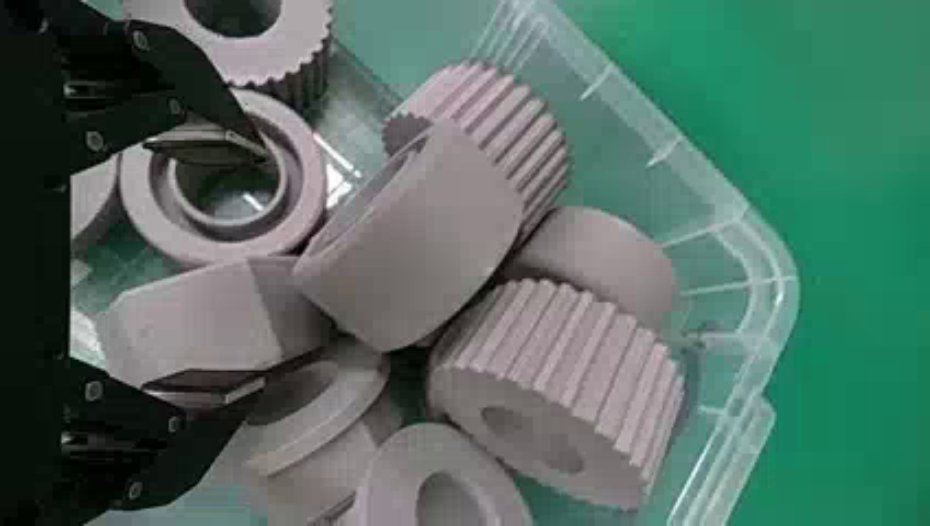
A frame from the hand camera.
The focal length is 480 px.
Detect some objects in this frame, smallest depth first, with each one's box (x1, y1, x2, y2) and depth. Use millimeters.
- gray flanged bushing: [428, 281, 684, 511]; 173 mm
- gray flanged bushing: [294, 123, 522, 351]; 175 mm
- gray flanged bushing: [211, 338, 401, 526]; 197 mm
- gray flanged bushing: [97, 256, 333, 388]; 203 mm
- gray plastic ring: [241, 340, 390, 476]; 205 mm
- gray flanged bushing: [336, 423, 533, 526]; 221 mm
- gray flanged bushing: [121, 90, 327, 267]; 229 mm
- gray flanged bushing: [70, 156, 121, 254]; 230 mm
- gray ribbed gear: [384, 61, 570, 232]; 235 mm
- clear plastic bin: [72, 0, 801, 526]; 246 mm
- gray flanged bushing: [502, 206, 678, 331]; 250 mm
- gray flanged bushing: [123, 0, 331, 110]; 260 mm

